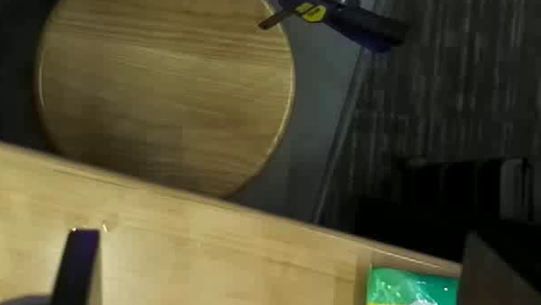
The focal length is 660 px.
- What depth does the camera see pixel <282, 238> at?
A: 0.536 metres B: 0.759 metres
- A
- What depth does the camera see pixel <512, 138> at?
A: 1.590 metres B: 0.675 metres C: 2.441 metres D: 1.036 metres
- A
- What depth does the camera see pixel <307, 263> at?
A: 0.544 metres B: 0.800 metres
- A
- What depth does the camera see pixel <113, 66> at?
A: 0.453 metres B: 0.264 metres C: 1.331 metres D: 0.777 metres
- D
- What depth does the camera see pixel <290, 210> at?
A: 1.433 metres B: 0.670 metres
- A
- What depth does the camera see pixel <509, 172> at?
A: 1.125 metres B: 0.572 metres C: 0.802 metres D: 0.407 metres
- A
